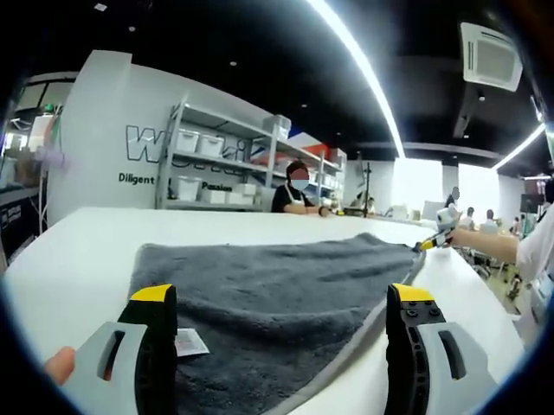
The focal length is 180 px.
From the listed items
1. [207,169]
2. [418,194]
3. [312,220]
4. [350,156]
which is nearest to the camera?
[312,220]

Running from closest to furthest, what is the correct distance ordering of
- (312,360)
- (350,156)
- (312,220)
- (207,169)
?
(312,360), (312,220), (207,169), (350,156)

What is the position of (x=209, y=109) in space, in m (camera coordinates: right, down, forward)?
(-1.137, -1.583, 2.495)

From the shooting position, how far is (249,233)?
0.562 metres

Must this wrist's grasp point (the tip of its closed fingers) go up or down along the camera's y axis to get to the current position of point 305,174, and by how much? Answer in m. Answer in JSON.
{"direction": "up", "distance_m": 0.377}

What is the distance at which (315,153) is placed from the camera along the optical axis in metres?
4.956

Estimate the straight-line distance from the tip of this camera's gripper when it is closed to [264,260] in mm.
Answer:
203

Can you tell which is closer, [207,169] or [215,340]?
[215,340]

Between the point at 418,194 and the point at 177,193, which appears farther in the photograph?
the point at 418,194

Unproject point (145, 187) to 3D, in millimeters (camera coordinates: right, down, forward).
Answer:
(-1798, -274, 1961)

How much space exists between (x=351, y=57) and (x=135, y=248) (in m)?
2.900

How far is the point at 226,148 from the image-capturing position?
285.0 cm

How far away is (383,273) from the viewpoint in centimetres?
29.4

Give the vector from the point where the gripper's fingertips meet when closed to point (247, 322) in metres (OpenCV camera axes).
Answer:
(-0.026, 0.047, 0.009)

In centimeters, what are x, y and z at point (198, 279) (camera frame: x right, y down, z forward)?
(-10.5, 9.2, 20.5)

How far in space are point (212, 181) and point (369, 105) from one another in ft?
10.813

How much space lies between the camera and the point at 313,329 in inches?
5.29

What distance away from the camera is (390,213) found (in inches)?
119.37

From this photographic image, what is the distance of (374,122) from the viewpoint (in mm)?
3630

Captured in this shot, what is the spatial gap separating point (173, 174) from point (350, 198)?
5246 millimetres

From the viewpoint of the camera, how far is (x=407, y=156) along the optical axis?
494.8 centimetres

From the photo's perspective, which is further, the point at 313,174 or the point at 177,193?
the point at 313,174

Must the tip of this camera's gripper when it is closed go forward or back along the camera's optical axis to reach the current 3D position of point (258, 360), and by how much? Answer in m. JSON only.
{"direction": "back", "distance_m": 0.023}

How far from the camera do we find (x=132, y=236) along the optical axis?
12.54 inches

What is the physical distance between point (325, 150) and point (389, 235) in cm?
499.8

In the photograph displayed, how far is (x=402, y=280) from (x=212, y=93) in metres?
3.300

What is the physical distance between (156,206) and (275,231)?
7.291ft
